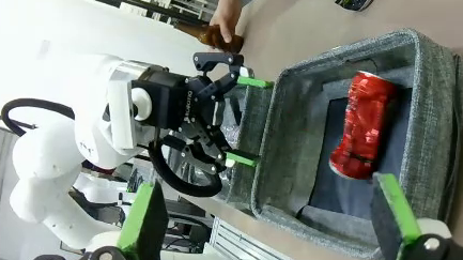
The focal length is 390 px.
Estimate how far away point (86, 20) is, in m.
2.18
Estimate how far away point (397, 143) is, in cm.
42.2
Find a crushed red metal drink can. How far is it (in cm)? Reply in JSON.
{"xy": [354, 157], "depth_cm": 44.1}
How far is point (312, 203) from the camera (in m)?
0.53
